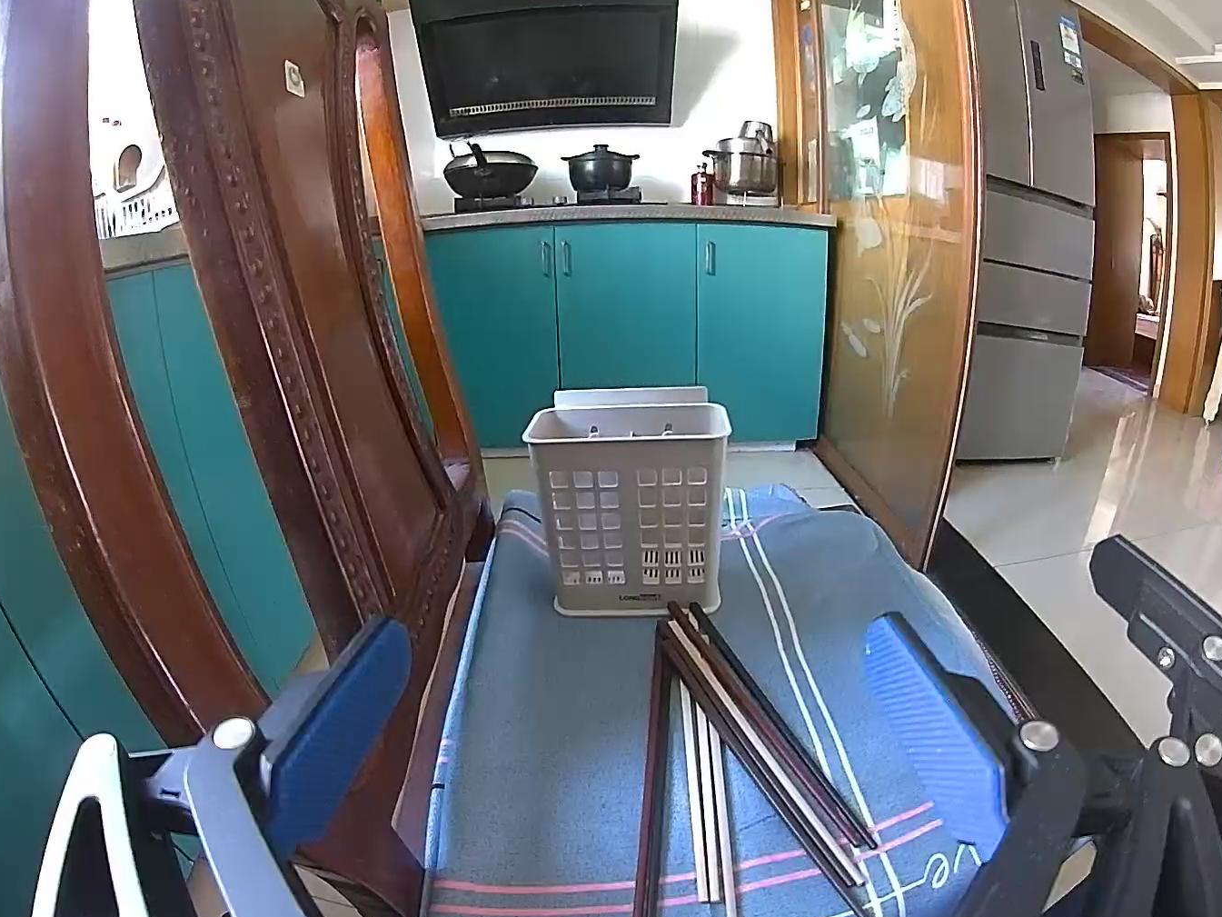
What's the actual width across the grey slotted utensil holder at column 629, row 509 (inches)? 5.2
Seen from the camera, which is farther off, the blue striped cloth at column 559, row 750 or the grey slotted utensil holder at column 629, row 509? grey slotted utensil holder
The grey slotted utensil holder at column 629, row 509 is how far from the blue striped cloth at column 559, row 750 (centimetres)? 17.5
